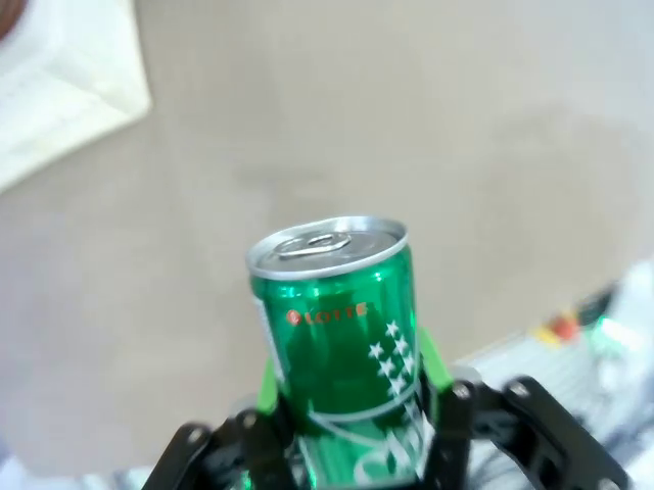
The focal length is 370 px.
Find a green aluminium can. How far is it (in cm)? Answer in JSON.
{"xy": [332, 280], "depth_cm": 9.4}
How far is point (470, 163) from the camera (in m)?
0.34
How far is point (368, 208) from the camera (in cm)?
32.7
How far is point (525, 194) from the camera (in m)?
0.35
